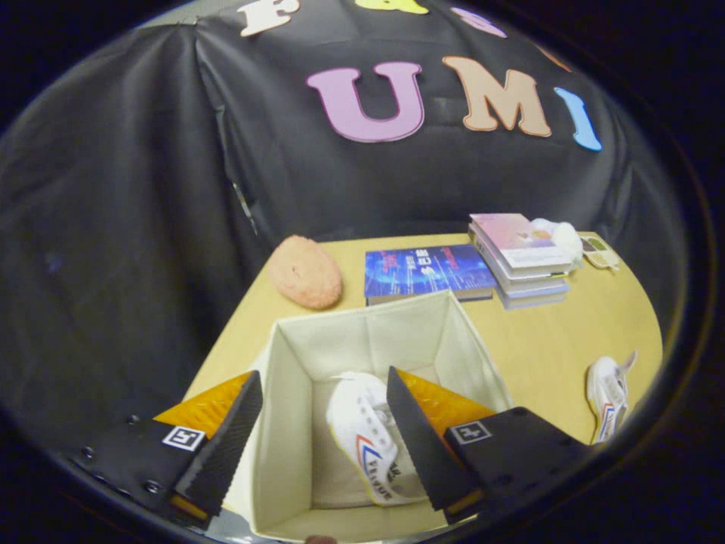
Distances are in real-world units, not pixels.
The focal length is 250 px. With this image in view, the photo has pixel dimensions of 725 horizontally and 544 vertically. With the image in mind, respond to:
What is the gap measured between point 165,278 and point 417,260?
63.7 cm

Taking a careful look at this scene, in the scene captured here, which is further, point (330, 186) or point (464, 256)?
point (330, 186)

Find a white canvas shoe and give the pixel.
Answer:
(362, 438)

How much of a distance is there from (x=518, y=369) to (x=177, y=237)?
866 millimetres

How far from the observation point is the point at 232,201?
27.97 inches

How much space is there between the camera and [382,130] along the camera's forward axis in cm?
58.7

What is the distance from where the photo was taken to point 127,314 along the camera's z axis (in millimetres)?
382

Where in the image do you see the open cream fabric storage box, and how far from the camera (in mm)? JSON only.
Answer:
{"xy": [291, 393], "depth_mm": 251}

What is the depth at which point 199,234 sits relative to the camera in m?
0.623

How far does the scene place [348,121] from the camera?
57.4 cm

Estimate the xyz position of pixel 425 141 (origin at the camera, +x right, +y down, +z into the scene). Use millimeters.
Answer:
(193, -421, 597)

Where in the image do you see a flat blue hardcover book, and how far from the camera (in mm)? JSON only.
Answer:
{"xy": [423, 272], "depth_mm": 490}

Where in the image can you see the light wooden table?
[540, 347]

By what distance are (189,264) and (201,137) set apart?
0.462 meters

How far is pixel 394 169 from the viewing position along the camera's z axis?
2.176 ft

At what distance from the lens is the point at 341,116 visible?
1.854 ft

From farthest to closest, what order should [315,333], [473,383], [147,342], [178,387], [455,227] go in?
[455,227], [178,387], [147,342], [315,333], [473,383]

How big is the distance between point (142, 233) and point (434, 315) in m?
0.667

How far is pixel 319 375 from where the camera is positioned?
0.336 m

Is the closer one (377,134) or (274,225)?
(377,134)

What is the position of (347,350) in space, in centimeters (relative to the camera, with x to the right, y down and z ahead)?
(-1.7, 11.6, 30.7)
